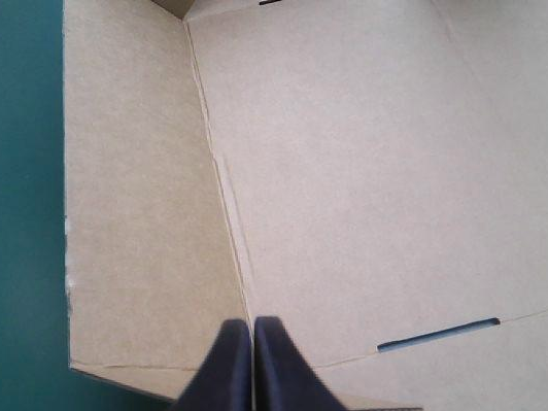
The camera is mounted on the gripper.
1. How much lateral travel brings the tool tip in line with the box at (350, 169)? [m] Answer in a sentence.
The lateral shift required before the jaws line up with the box at (350, 169) is 0.065 m right.
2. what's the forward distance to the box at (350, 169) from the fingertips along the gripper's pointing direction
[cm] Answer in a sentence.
Projected onto the approach axis, the distance from the fingertips to the box at (350, 169) comes to 20.3 cm.
